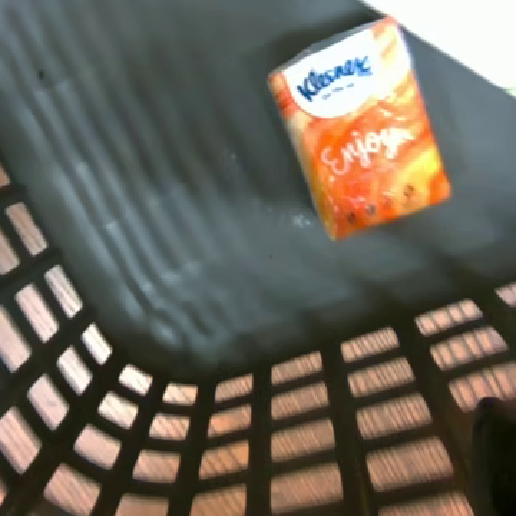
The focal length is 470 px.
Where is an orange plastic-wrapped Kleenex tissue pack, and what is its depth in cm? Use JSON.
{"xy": [347, 93], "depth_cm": 18.1}
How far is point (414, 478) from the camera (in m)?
0.143
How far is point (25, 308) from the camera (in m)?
0.204
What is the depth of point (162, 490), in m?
0.181
